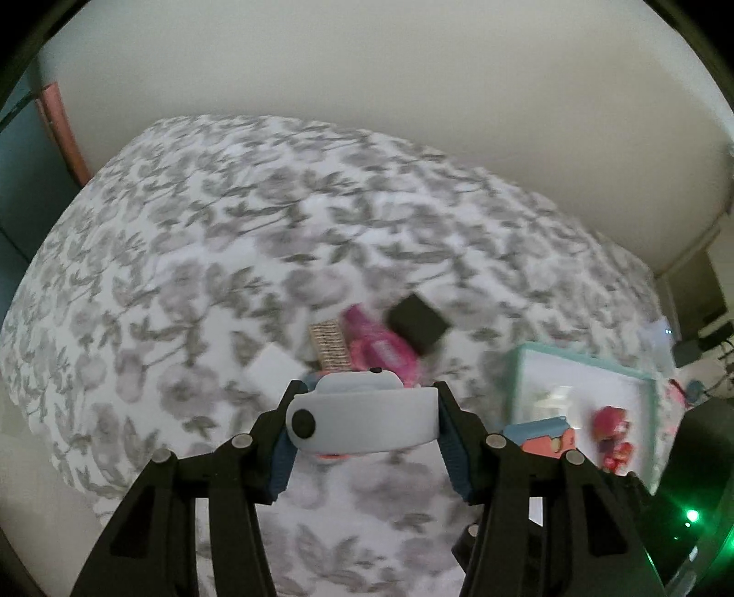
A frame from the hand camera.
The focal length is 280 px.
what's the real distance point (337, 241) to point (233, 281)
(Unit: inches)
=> ~4.9 in
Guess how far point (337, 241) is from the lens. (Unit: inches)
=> ~12.2 in
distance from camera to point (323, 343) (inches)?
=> ~9.7 in
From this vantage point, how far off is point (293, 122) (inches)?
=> ~16.8 in
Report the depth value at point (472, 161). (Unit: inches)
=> ~16.7 in
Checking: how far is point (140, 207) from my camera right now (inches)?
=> ~12.5 in
